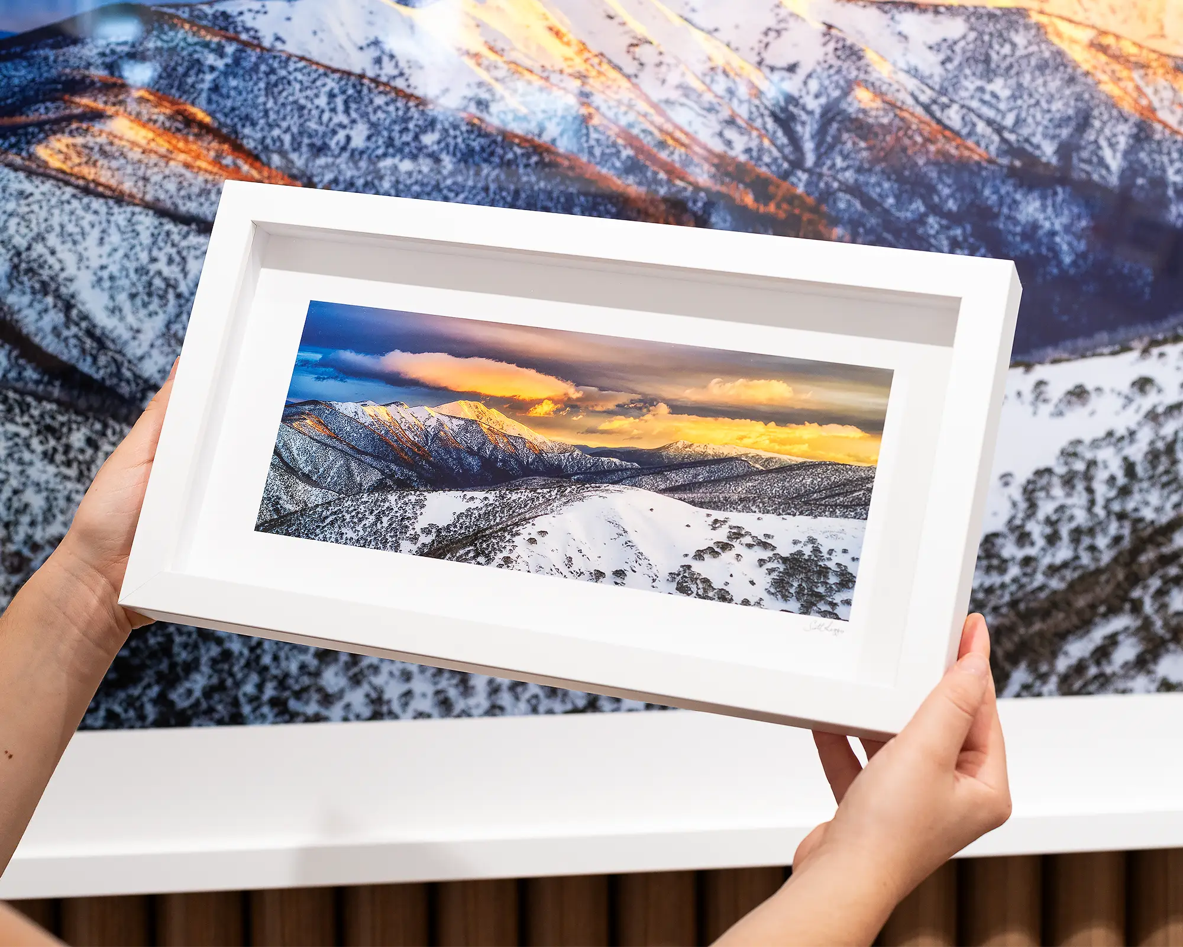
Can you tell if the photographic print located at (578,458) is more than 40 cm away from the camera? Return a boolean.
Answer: True
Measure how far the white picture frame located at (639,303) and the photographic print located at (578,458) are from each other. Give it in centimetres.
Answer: Approx. 8.5 cm.
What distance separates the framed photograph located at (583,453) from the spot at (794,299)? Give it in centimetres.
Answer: Approx. 13.2 cm.
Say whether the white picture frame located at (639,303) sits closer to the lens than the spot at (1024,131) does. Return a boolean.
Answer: True
